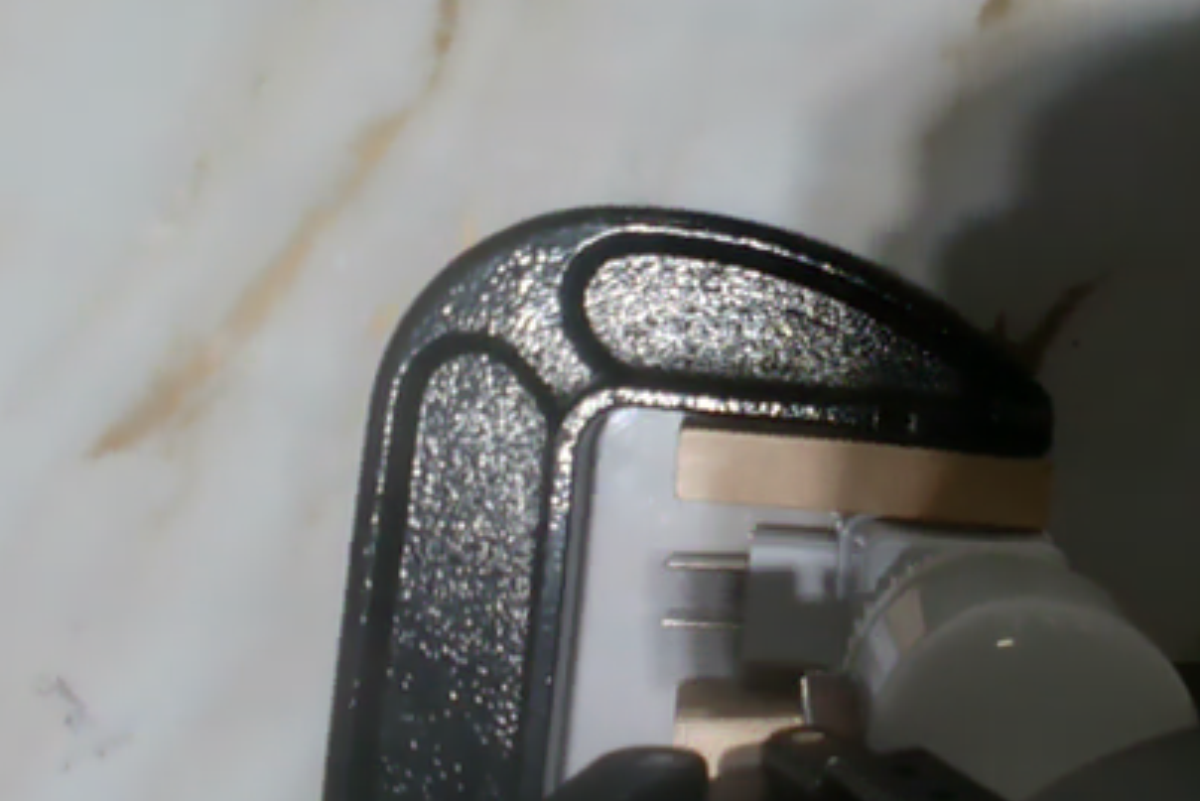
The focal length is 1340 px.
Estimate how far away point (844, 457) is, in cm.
27.2
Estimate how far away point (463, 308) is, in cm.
27.6
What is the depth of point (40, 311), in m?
0.283
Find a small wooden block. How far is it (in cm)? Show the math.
Pixel: (739, 466)
Edges: (677, 461), (1050, 497)
Span in the image = √((1050 - 677)² + (497 - 461)²) = 375 px
Real span ≈ 7.6 cm
Distance from the camera = focal length × real span / span in the image = 1340 × 7.6 / 375 = 27.2 cm
